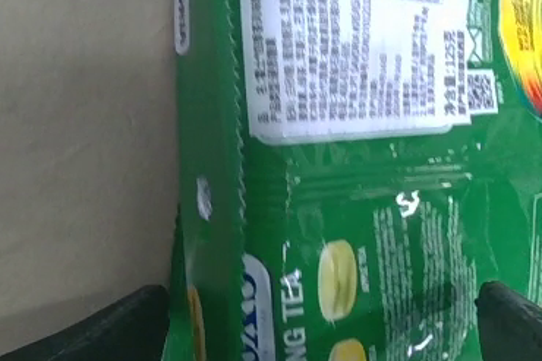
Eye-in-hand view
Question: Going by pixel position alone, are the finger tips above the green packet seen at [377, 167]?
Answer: no

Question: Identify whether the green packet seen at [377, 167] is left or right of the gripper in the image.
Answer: right

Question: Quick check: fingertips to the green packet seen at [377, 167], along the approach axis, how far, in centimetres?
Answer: around 1.6 centimetres

